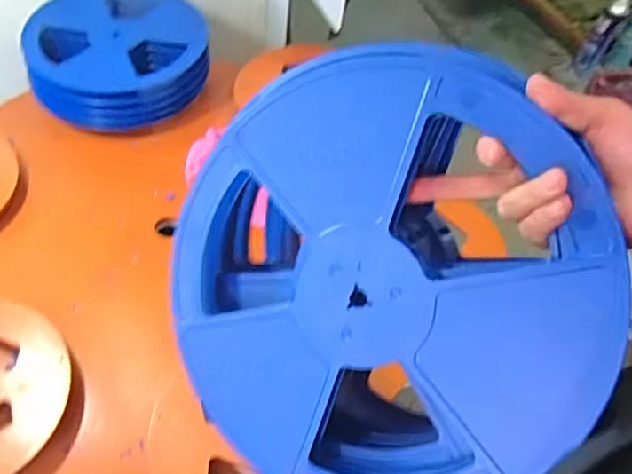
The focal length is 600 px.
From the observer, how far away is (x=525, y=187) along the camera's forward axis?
382 millimetres

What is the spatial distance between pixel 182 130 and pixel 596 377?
85.6 centimetres

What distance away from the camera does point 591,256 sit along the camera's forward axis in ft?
1.227

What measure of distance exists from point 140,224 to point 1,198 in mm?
222

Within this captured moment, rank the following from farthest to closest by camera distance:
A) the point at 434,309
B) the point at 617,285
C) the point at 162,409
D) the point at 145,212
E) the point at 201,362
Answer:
the point at 145,212, the point at 162,409, the point at 201,362, the point at 434,309, the point at 617,285

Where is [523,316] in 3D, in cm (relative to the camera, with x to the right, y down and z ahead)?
(13.0, 5.2, 39.1)

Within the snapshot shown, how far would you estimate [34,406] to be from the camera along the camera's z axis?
28.03 inches

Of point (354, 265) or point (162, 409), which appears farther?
point (162, 409)

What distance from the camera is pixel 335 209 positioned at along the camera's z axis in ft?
1.431

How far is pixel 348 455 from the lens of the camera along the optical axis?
17.65 inches

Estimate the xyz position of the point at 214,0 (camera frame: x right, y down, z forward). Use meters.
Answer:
(-0.231, -0.521, 1.375)

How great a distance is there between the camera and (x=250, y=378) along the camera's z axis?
468 mm

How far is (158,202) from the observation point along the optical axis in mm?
976

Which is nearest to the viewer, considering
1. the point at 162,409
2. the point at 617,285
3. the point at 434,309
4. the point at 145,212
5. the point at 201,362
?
the point at 617,285

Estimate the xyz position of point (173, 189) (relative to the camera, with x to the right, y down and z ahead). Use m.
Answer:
(-0.240, -0.078, 0.993)

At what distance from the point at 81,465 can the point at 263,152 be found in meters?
0.480

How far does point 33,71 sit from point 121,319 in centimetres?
45.5

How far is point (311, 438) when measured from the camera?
444 mm

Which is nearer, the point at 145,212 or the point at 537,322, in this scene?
the point at 537,322

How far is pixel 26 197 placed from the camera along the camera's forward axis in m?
0.924

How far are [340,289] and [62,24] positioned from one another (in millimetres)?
896

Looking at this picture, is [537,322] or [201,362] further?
[201,362]

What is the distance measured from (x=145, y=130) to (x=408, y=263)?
766mm
